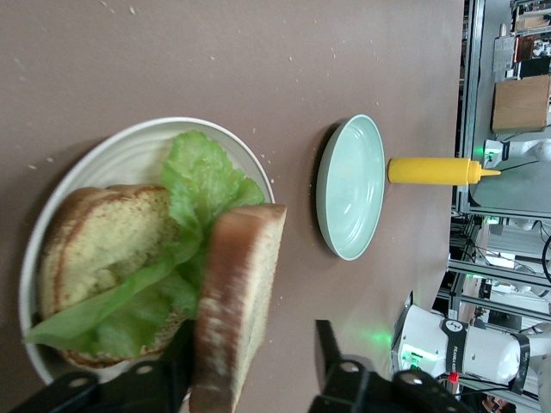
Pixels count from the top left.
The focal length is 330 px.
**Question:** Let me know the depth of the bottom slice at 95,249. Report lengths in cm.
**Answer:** Roughly 17.8cm.

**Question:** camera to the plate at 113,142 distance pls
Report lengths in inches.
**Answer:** Roughly 7.1in.

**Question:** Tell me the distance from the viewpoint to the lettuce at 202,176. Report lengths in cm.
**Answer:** Roughly 22.2cm.

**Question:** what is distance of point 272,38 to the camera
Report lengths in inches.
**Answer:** Roughly 12.4in.

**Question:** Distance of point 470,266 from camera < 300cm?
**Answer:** Yes.

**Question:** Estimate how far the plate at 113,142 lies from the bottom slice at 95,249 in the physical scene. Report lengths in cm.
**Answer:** Roughly 5.9cm.

